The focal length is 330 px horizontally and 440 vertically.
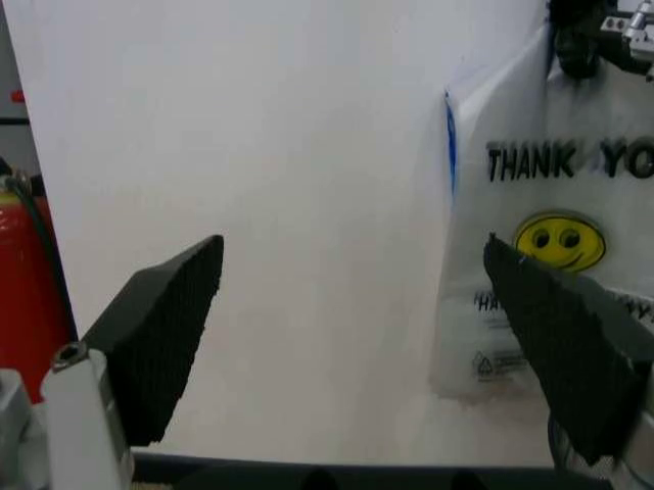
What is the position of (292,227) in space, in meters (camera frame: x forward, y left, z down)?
(0.503, 0.049, -0.025)

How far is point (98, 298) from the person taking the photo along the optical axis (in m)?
0.57

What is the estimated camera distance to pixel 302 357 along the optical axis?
1.788 ft

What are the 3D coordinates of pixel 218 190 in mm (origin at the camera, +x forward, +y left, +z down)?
(504, 163, -67)

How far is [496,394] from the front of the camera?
0.44 m

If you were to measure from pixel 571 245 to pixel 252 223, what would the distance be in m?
0.44

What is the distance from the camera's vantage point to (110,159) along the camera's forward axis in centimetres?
51.3

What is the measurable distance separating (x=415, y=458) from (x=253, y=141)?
0.47 m

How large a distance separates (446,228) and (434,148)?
8.7 cm

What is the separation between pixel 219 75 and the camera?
468 millimetres

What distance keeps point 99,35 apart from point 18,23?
123 mm

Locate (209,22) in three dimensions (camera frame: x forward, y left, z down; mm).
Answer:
(455, 159, -234)

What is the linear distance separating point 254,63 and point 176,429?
496 millimetres

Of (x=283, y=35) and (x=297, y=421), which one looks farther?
(x=297, y=421)

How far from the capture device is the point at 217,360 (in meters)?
0.57

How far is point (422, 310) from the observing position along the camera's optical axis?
1.659 ft

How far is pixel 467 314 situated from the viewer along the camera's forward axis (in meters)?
0.43

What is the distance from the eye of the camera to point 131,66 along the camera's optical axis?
47.9 cm

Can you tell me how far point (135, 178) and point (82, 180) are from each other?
93 millimetres

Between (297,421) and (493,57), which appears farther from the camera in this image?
(297,421)
